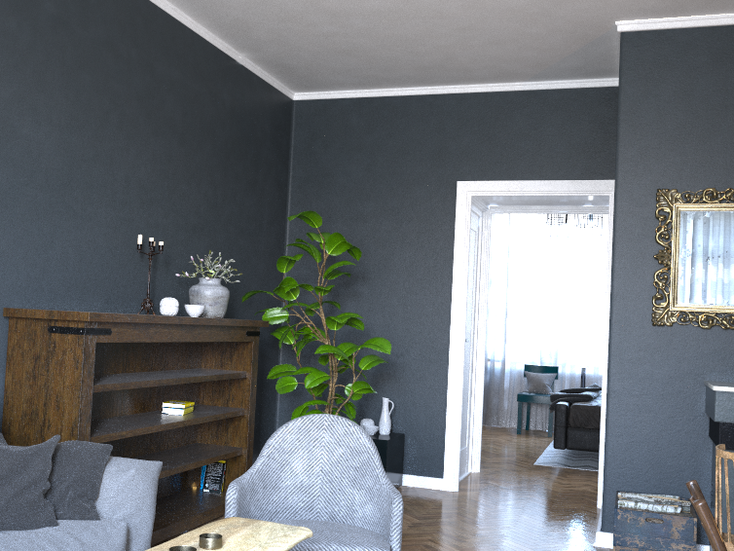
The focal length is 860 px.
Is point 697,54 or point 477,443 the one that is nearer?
point 697,54

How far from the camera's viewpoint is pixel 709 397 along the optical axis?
182 inches

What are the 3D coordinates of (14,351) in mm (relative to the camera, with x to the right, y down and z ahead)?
(-1566, 339, 3746)

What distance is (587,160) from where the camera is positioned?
6.24 m

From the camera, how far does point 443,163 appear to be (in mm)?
6538

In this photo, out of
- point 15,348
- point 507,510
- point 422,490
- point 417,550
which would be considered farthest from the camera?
point 422,490

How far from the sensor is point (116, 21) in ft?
14.9

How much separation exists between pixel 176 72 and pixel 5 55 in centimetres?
152

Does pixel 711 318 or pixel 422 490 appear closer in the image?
pixel 711 318

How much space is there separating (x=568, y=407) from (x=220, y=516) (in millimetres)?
3889

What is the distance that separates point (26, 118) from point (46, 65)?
299 millimetres

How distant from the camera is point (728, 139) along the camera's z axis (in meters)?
4.91

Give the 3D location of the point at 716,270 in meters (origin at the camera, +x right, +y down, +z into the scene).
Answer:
(1.91, -0.03, 4.86)

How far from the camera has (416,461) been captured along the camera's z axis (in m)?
6.44

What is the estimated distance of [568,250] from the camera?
10.7 metres

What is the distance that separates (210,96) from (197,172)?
1.76ft

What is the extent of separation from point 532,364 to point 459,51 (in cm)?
580

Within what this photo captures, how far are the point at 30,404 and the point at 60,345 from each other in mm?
303

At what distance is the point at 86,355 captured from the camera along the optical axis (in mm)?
3658

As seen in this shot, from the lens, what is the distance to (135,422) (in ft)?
14.3

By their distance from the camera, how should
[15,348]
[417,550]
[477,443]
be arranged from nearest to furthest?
[15,348] → [417,550] → [477,443]

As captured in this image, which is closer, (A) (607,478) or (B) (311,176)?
(A) (607,478)

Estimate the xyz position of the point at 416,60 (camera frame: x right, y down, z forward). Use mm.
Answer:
(334, -1469, 5961)
